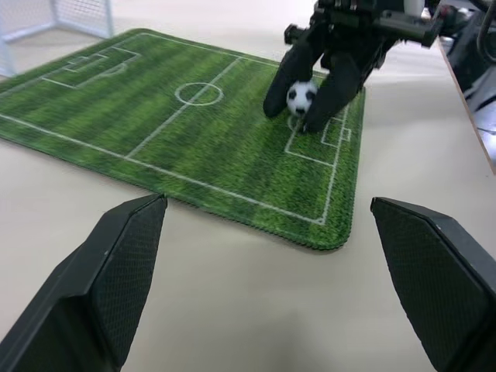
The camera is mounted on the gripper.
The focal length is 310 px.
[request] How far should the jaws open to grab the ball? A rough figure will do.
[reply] 2 cm.
